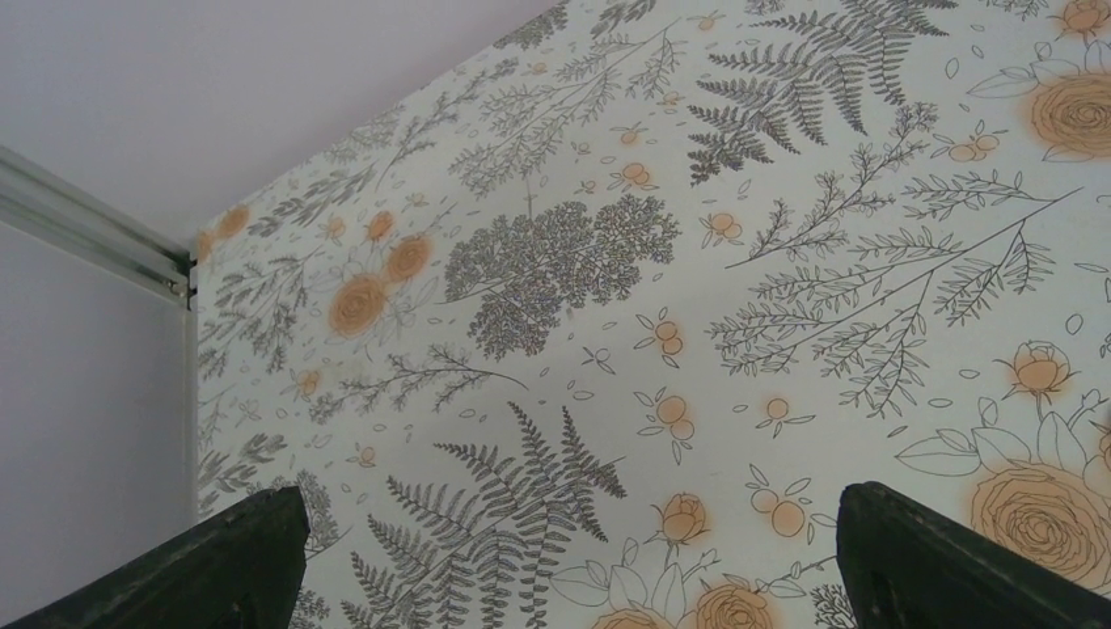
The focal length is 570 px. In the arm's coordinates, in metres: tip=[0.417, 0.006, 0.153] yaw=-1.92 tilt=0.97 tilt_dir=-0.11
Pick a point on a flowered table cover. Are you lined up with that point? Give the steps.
Flowered table cover: pixel (676, 282)
Where the gripper would land, going straight down: (698, 572)
Gap right in the image ≈ 0.006 m (as if seen from straight overhead; perspective puts the point's pixel left of the landing spot)
Gap up in the image ≈ 0.124 m
Image right, in the arm's axes = (cos(yaw), sin(yaw)) = (cos(-1.92), sin(-1.92)) = (-0.342, -0.940)
Image up, in the arm's axes = (-sin(yaw), cos(yaw)) = (0.940, -0.342)
Move = gap right · image right + gap up · image up = 0.006 · (-0.342, -0.940) + 0.124 · (0.940, -0.342) = (0.115, -0.048) m
Target = tip + move = (0.417, 0.006) + (0.115, -0.048) = (0.532, -0.042) m
Length of the move = √(0.115² + (-0.048)²) = 0.125 m
Lined up (within 0.02 m)? 0.125 ≥ 0.02, so no
